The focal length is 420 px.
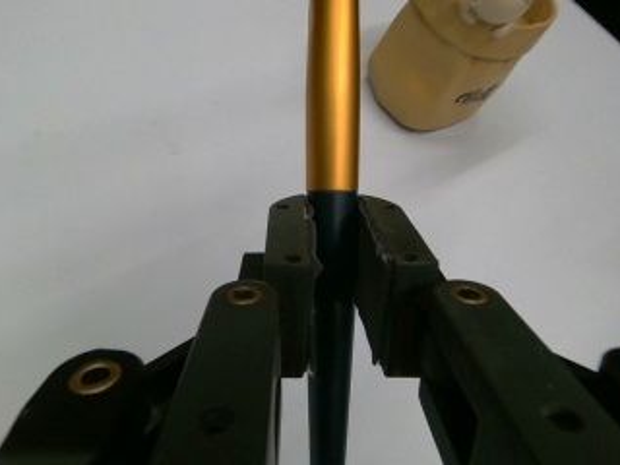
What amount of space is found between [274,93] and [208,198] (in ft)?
0.28

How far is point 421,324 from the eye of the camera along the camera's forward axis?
0.08 meters

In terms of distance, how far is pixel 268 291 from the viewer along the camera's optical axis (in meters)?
0.07

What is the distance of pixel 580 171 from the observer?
293 mm

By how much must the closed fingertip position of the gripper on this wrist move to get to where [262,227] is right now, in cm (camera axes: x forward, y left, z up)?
(9.6, 3.2, 0.4)

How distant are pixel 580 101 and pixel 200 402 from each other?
0.38 m

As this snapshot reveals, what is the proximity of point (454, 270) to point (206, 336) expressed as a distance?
19.0 centimetres

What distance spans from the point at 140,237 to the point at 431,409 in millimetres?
154

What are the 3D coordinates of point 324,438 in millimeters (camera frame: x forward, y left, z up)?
(96, -3, -47)

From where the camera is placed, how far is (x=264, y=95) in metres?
0.25

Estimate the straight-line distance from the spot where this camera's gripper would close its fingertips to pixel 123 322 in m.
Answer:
0.11

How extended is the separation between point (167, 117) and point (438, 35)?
0.15 metres

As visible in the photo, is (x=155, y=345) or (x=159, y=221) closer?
(x=155, y=345)

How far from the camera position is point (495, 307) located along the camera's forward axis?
0.220 ft

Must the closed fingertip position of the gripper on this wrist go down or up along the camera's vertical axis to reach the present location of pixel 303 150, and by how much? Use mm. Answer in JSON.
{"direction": "up", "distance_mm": 48}

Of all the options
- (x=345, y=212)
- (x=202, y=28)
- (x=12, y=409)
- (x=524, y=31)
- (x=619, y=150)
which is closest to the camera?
(x=345, y=212)

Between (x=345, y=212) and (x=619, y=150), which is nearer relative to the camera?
(x=345, y=212)

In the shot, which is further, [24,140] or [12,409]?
[24,140]

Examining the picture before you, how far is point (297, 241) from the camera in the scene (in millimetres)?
80

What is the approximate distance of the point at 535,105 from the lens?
31.3cm

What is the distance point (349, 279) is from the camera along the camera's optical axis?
0.306ft

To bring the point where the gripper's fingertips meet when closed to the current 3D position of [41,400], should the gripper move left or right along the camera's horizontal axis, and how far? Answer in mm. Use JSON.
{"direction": "left", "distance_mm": 43}

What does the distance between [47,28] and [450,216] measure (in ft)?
0.82

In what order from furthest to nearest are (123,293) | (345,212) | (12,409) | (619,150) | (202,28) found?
1. (619,150)
2. (202,28)
3. (123,293)
4. (12,409)
5. (345,212)

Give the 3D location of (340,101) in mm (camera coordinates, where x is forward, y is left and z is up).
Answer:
(87, -6, 27)

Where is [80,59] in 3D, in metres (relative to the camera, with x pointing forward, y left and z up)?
(0.225, 0.125, 0.094)

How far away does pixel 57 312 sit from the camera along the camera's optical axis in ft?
0.54
